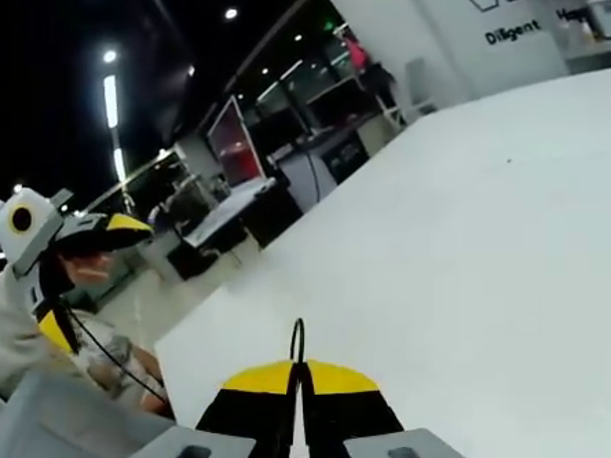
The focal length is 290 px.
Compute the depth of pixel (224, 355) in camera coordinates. 36.8cm.
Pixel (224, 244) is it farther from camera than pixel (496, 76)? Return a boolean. True
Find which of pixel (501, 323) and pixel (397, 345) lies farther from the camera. Pixel (397, 345).
